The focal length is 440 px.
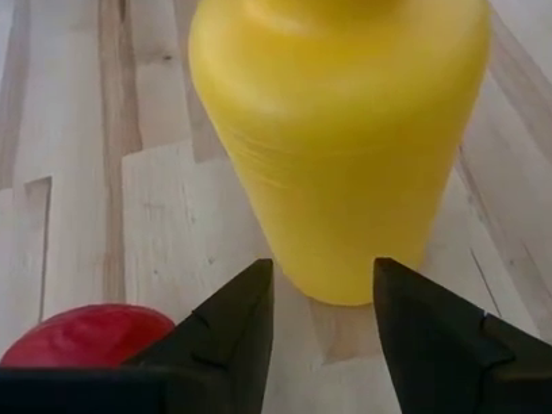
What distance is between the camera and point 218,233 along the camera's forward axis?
228mm

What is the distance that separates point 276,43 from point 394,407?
15.1cm

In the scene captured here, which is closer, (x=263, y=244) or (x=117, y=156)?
(x=263, y=244)

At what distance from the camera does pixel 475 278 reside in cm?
19.5

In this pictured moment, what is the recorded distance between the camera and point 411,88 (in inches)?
3.50

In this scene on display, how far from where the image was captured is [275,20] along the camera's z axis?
0.090 meters

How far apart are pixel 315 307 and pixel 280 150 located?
11.9 cm

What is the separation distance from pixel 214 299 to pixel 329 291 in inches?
4.18

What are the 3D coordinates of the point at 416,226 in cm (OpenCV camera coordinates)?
(4.6, 0.6, 14.3)

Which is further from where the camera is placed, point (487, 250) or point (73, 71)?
point (73, 71)

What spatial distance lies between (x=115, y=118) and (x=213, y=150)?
0.244 ft

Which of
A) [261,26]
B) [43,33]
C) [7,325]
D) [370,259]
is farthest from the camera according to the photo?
[43,33]

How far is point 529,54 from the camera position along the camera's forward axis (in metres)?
0.250

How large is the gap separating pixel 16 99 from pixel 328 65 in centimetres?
28.9

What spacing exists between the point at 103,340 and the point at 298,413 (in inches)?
3.31

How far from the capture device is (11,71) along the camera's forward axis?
31.9cm

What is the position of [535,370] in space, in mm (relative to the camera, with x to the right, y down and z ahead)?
(34, 21, 57)

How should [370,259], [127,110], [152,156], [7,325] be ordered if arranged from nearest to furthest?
[370,259], [7,325], [152,156], [127,110]

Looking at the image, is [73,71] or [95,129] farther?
[73,71]

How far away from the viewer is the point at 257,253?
0.718ft

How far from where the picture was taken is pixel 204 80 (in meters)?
0.101

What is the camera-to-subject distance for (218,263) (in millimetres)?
220

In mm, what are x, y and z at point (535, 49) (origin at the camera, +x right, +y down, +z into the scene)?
(153, -93, 251)
